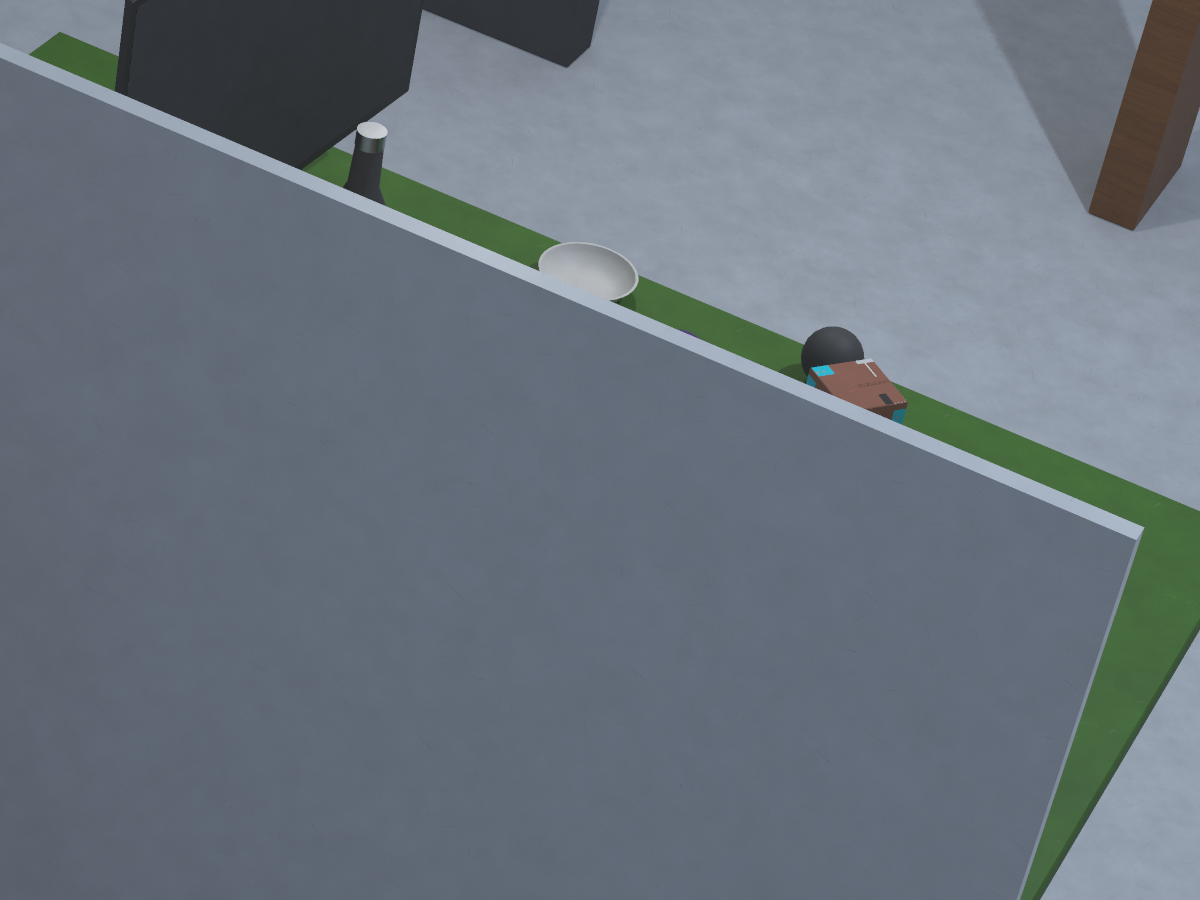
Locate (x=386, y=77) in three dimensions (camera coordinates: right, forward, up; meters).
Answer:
(-0.229, 4.043, 0.400)

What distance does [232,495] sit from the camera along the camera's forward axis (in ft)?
10.95

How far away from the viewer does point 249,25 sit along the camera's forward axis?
12.118ft

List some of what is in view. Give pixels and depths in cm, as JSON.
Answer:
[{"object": "bowl", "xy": [590, 269], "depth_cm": 406.8}]

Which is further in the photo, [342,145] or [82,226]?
[342,145]

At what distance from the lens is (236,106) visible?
147.48 inches

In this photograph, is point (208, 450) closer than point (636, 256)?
Yes

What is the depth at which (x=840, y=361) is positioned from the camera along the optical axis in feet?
12.90

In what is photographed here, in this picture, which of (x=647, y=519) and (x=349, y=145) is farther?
(x=349, y=145)

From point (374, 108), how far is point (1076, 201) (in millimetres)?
1988

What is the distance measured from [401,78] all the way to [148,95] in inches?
22.03

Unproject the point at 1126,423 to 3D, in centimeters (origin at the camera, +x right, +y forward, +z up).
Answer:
(74.5, 532.7, 3.7)

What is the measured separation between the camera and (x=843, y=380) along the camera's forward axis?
11.871ft

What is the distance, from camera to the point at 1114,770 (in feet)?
11.76

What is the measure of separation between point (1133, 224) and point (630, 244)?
2.667 ft

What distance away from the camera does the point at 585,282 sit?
4049 mm

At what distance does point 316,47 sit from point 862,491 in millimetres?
1060

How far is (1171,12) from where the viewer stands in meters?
5.53
